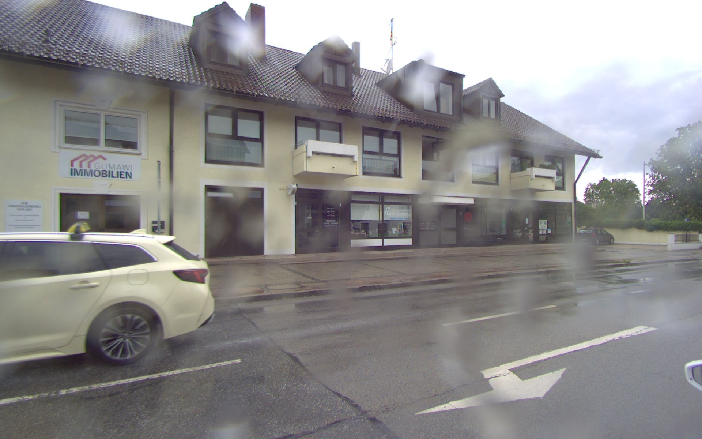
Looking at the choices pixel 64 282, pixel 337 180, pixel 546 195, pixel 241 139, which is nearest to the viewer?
pixel 64 282

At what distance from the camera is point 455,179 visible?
19.4m

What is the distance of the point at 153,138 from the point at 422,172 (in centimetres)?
1451

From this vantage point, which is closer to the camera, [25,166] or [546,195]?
[25,166]

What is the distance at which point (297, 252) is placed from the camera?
14.6 meters

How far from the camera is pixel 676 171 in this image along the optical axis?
3393 centimetres

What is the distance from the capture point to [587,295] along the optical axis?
7702 mm

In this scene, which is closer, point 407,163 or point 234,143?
point 234,143

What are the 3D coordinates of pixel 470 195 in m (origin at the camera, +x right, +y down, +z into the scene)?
(5.93, -1.33, 18.39)

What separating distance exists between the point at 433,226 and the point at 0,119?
16.8m

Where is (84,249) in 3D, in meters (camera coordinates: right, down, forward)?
(-3.11, 0.30, 4.16)

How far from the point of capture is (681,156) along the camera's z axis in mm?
33720

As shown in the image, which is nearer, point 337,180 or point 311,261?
point 311,261

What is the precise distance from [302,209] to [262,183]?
1014 cm

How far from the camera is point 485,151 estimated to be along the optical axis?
69.2 ft

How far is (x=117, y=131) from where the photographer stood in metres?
12.1

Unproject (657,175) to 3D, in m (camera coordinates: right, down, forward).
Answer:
(30.33, -4.44, 35.91)

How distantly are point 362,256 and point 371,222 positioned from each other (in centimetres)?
623

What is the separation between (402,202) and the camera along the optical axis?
1803cm

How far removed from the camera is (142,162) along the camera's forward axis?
12276 millimetres

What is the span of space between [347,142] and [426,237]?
668 cm

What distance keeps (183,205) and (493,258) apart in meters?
12.7

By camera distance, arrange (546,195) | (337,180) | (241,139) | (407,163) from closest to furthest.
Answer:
(241,139) < (337,180) < (407,163) < (546,195)
